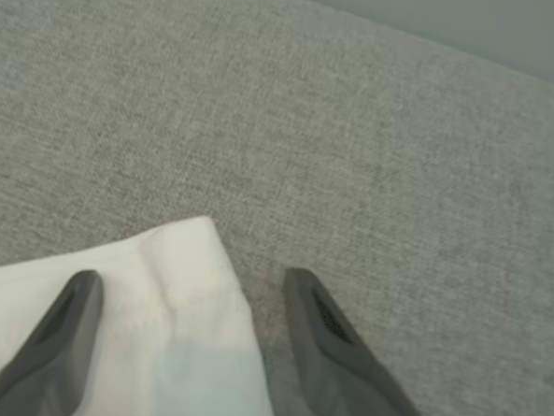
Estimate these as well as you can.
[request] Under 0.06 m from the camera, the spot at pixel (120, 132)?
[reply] no
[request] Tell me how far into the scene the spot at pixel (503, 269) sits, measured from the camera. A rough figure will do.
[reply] 0.14 m
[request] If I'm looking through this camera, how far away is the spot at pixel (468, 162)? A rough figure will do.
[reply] 0.15 m
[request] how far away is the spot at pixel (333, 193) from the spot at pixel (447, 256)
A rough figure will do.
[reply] 0.03 m
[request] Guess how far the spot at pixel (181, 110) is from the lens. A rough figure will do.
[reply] 0.13 m
